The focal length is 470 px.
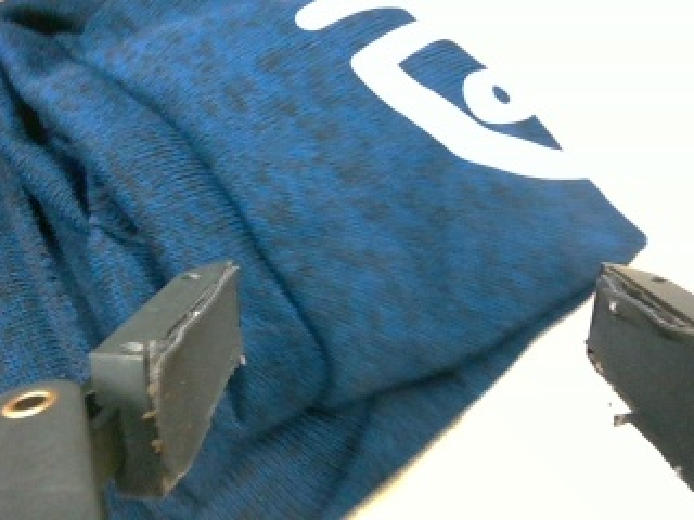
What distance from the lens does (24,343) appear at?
0.455 feet

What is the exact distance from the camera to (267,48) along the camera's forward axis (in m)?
0.164

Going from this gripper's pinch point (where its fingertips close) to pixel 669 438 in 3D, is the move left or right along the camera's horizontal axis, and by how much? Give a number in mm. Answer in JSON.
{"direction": "right", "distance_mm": 35}

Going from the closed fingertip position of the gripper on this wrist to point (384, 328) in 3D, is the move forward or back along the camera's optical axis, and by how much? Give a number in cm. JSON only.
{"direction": "forward", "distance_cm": 2.2}

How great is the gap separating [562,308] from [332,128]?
0.311ft

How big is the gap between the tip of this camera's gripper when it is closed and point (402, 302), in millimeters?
26

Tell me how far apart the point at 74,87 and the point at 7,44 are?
0.140 feet

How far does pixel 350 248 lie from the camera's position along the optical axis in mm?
139

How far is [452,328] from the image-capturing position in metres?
0.138

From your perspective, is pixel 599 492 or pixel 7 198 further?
pixel 7 198

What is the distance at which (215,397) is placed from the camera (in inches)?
3.34

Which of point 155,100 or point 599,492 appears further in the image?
point 155,100

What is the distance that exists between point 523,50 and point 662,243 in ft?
0.345

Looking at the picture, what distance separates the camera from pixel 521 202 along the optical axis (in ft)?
0.504

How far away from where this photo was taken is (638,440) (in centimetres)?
13.5

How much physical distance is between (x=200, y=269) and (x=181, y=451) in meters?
0.034

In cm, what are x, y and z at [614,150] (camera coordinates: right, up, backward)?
(10.7, 4.4, -18.2)

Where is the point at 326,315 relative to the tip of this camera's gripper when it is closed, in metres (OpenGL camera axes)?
(-0.020, -0.009, -0.020)

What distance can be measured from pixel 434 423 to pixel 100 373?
0.311ft

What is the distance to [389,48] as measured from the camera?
0.172 m

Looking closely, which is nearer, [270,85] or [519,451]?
[519,451]

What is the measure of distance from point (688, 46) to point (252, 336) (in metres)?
0.233

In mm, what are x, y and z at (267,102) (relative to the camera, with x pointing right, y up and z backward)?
(-25, 51, -154)

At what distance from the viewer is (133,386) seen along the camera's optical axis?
0.066 metres

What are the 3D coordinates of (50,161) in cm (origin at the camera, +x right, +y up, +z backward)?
(-9.8, 3.3, -16.2)
